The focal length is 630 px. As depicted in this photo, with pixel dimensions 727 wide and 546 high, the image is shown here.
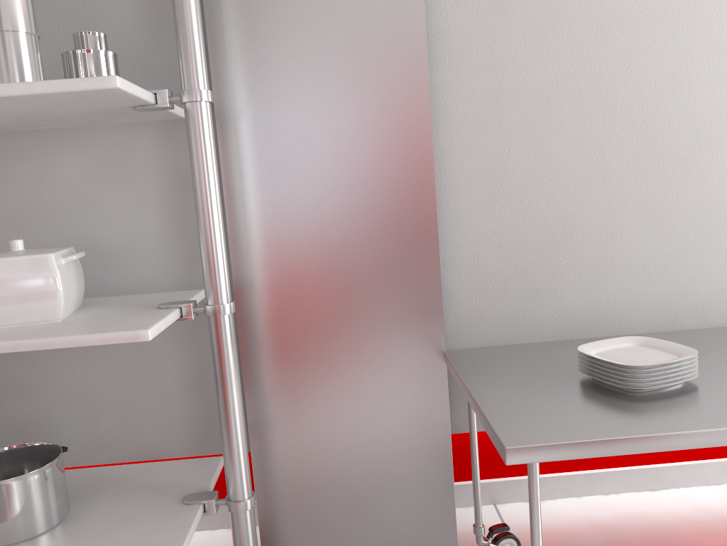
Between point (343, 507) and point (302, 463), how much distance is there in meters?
0.19

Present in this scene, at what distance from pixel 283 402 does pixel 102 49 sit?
41.5 inches

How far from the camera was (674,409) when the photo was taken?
1.28 meters

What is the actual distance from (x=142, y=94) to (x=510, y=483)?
5.86 ft

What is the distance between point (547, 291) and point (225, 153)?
1030mm

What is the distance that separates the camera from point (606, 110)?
1.84m

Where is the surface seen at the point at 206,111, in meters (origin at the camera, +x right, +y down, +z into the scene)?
(-0.37, -0.38, 1.49)

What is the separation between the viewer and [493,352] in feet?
5.91

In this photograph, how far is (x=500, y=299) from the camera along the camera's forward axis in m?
1.91

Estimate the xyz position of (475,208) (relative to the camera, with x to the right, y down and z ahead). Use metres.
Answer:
(0.33, -0.19, 1.87)

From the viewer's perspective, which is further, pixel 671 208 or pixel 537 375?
pixel 671 208

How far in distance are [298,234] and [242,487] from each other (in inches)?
27.3

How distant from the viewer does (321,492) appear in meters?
1.90

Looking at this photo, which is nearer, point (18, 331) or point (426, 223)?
point (18, 331)

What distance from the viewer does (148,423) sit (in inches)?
75.7

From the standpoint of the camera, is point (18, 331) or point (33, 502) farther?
point (33, 502)

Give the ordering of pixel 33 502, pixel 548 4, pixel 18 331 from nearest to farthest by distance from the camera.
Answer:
pixel 18 331
pixel 33 502
pixel 548 4

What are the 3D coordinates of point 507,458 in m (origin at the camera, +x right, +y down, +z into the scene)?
(0.27, 0.34, 1.17)

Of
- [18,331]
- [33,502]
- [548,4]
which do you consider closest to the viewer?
[18,331]

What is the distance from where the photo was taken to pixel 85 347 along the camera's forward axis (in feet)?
6.18

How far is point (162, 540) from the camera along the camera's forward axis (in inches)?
56.9

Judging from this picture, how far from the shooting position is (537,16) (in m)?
1.80

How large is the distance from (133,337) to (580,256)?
4.24 ft
